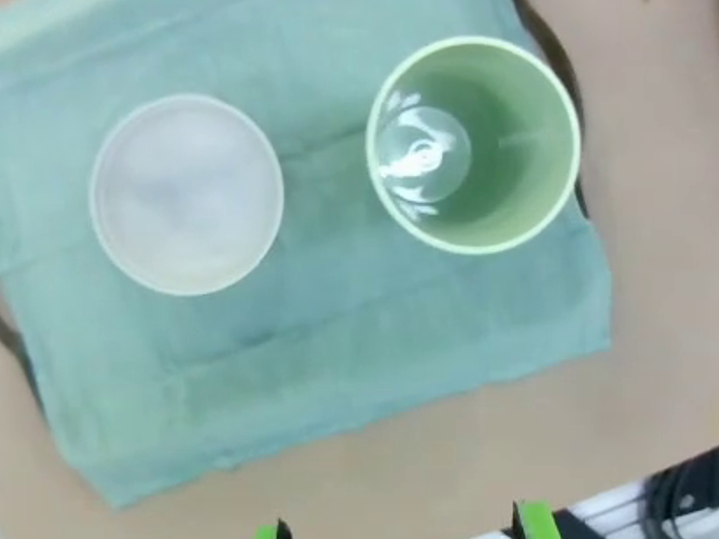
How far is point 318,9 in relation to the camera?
377 millimetres

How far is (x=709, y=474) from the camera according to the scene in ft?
1.845

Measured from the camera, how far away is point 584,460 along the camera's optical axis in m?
0.480

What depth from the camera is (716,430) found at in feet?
1.628

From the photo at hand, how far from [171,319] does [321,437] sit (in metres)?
0.135

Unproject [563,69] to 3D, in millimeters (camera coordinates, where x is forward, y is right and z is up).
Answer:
(423, 143, 143)

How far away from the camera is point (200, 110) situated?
1.234 ft

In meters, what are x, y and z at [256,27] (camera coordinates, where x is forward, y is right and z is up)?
(0.375, -0.063, 0.151)

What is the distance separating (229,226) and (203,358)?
89 millimetres

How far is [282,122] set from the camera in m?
0.388

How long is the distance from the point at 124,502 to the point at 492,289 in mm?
305

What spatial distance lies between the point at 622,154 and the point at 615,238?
0.207 feet

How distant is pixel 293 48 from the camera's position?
38.0 cm

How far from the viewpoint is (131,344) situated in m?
0.396

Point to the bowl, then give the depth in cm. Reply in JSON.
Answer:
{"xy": [185, 194], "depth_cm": 38.4}
